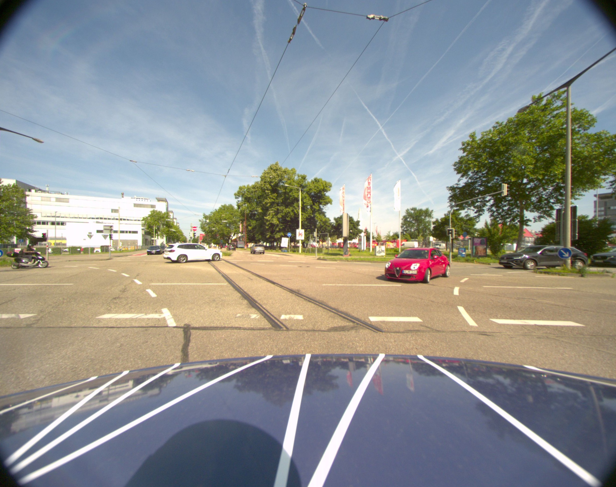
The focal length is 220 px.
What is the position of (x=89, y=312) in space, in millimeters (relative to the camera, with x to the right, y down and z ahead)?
(-5523, 1729, 5490)

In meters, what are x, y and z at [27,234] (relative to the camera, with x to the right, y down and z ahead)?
(-57.22, -1.75, 44.54)

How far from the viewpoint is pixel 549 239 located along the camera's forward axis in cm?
2644

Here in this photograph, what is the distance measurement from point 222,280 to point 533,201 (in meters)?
25.7

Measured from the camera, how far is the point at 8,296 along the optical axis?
7.18 m

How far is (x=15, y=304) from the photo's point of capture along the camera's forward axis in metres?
6.21

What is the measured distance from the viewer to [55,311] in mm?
5636

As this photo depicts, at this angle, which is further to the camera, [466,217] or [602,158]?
[466,217]

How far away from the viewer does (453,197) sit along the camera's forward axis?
22767 millimetres

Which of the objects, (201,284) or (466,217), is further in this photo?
(466,217)

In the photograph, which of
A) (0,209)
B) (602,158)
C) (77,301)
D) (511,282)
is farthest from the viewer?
(0,209)

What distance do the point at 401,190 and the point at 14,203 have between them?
68.1m

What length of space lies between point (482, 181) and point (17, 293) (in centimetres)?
3080

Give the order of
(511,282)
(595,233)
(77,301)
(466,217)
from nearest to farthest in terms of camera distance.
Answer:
1. (77,301)
2. (511,282)
3. (595,233)
4. (466,217)

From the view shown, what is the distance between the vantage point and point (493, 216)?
23.4 metres

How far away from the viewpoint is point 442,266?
9.82m

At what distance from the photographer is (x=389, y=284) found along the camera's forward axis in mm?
9066

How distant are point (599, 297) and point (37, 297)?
1795 cm

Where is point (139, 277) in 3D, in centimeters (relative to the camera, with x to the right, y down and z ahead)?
(-849, 171, 1092)

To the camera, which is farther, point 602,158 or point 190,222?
point 190,222

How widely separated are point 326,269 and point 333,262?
6358mm

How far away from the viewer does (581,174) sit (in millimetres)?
16086

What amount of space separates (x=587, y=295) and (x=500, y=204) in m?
18.3
